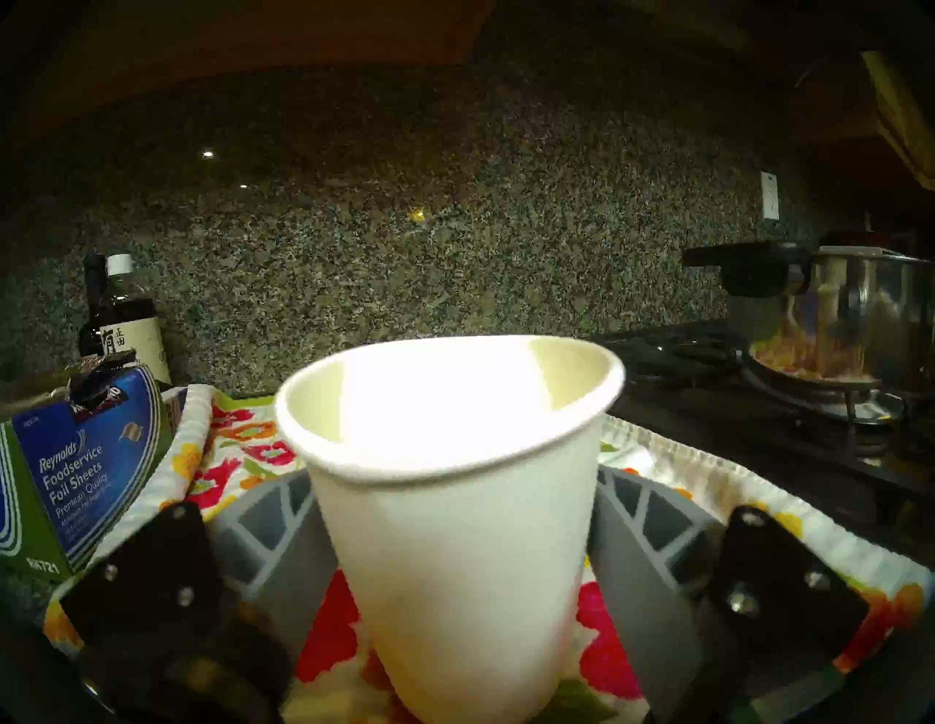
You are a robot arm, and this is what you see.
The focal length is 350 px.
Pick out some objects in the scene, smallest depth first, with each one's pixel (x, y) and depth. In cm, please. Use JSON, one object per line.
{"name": "floral cloth towel", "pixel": [222, 447], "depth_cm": 28.2}
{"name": "soy sauce bottle", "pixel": [128, 316], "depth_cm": 32.4}
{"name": "white wall outlet", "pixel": [770, 207], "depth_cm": 72.2}

